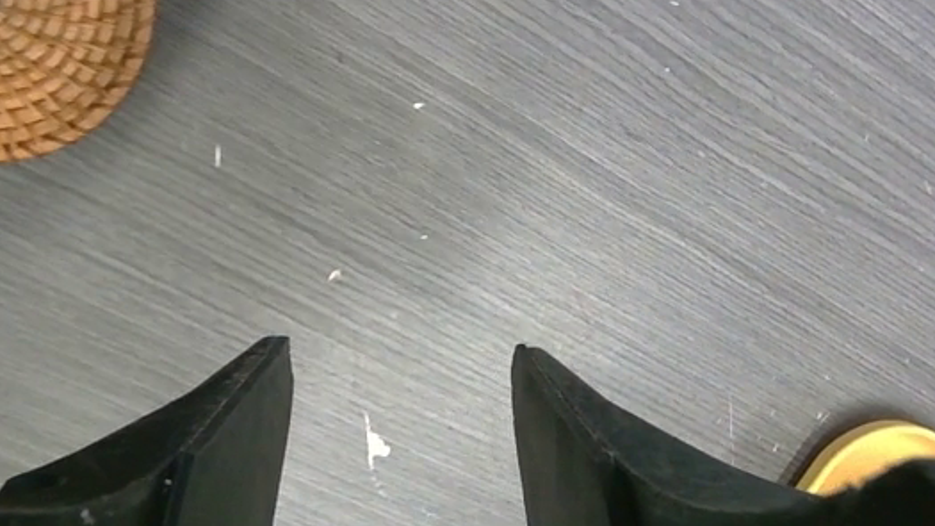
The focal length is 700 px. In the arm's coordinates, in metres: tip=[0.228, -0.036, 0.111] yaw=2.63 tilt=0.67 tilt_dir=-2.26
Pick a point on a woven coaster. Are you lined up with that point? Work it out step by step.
Woven coaster: at (43, 50)
Spot straight below the gripper: (360, 258)
Error right in the picture ≈ -0.099 m
Error up in the picture ≈ 0.068 m
Picture right, in the arm's axes = (cos(yaw), sin(yaw)) = (cos(2.63), sin(2.63)) = (-0.872, 0.490)
Picture up, in the arm's axes = (-sin(yaw), cos(yaw)) = (-0.490, -0.872)
Move = error right * picture right + error up * picture up = -0.099 * (-0.872, 0.490) + 0.068 * (-0.490, -0.872) = (0.053, -0.108) m
New position = tip + move = (0.228, -0.036) + (0.053, -0.108) = (0.281, -0.144) m
Length of the move = sqrt(0.053^2 + (-0.108)^2) = 0.120 m
Lined up (within 0.02 m)? 0.120 >= 0.02, so no
